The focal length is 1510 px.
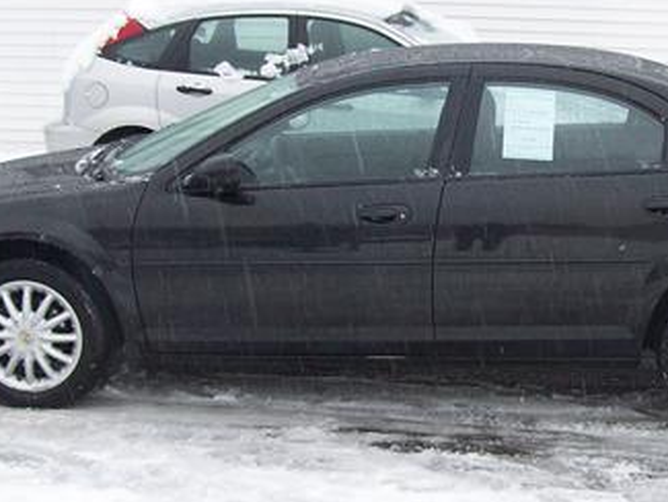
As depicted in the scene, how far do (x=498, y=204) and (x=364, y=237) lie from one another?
1.74 feet

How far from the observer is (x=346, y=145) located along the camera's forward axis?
597cm

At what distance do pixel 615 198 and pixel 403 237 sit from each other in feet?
2.72

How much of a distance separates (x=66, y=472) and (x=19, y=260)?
1.05m

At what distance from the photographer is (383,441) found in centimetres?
576

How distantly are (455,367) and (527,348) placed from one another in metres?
0.40

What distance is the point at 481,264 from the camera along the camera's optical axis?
5795 mm

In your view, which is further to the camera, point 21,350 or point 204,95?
point 204,95

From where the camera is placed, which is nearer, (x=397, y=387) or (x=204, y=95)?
(x=397, y=387)

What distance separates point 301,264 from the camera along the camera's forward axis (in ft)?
19.2

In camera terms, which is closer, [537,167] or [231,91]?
[537,167]

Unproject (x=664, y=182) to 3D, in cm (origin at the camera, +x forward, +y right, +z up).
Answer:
(578, 128, 27)

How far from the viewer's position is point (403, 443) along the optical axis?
5735mm

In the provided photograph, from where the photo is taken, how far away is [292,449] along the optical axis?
18.5ft

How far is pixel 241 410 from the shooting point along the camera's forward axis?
6.16 meters

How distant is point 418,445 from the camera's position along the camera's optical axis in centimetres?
572

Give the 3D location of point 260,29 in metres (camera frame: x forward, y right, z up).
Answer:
(9.48, -0.46, 1.37)

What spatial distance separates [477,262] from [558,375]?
111 cm

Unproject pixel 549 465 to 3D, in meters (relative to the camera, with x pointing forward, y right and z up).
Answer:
(5.49, 0.79, -0.79)

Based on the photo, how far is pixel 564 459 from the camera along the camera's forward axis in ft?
18.2

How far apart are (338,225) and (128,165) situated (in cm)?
101
